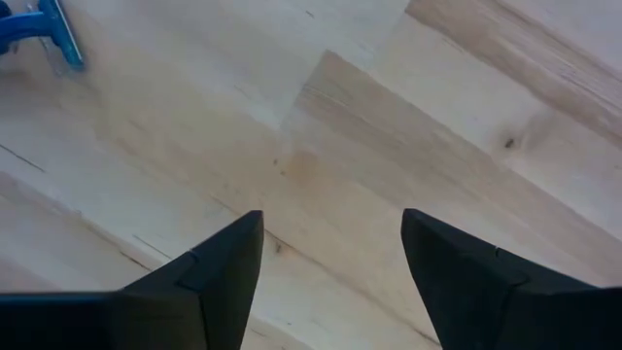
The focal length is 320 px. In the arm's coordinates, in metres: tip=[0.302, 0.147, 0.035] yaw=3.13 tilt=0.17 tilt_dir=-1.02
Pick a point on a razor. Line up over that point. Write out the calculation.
Razor: at (42, 23)
Where the gripper would land: (341, 194)
Error right in the picture ≈ -0.130 m
Error up in the picture ≈ 0.075 m
Picture right, in the arm's axes = (cos(yaw), sin(yaw)) = (cos(3.13), sin(3.13)) = (-1.000, 0.012)
Picture up, in the arm's axes = (-sin(yaw), cos(yaw)) = (-0.012, -1.000)
Move = error right * picture right + error up * picture up = -0.130 * (-1.000, 0.012) + 0.075 * (-0.012, -1.000) = (0.129, -0.077) m
Goal = tip + move = (0.302, 0.147) + (0.129, -0.077) = (0.431, 0.070) m
Distance to move = sqrt(0.129^2 + (-0.077)^2) = 0.150 m
Already lined up (within 0.02 m)? 0.150 >= 0.02, so no
